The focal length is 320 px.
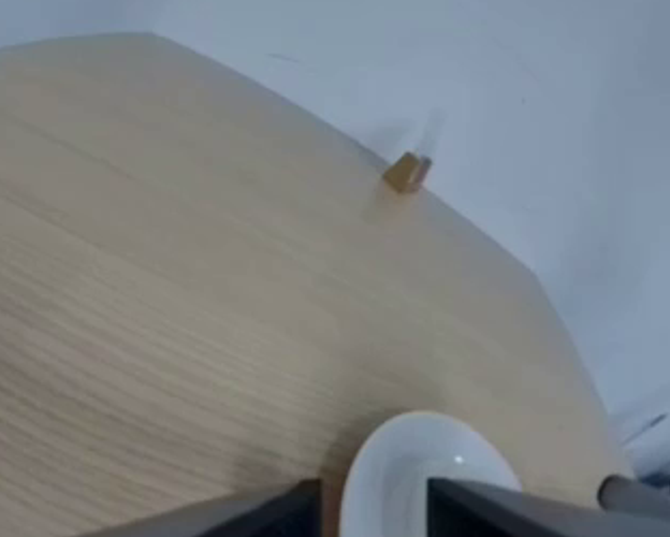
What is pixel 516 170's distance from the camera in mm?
575

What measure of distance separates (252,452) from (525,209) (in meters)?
0.675

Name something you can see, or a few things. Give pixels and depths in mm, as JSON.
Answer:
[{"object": "small block", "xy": [409, 175], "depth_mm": 491}]

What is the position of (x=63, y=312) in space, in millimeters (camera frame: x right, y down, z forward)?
(-138, 17, 138)

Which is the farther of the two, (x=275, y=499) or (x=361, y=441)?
(x=361, y=441)

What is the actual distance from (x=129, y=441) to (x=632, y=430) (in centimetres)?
170.1

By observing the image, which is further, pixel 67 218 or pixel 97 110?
pixel 97 110

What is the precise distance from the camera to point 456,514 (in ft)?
0.224

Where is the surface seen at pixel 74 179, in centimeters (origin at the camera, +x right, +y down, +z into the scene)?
(-18.2, -6.9, 19.8)

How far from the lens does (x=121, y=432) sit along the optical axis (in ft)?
0.384

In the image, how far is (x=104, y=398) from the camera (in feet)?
0.404

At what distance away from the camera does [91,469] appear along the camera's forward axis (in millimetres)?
99

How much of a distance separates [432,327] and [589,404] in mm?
351

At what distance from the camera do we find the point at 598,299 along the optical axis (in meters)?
0.696

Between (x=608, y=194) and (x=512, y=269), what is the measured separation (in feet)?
0.952

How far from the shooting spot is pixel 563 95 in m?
0.490

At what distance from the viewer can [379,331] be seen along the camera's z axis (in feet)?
0.846

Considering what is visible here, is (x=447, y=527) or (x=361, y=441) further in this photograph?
(x=361, y=441)
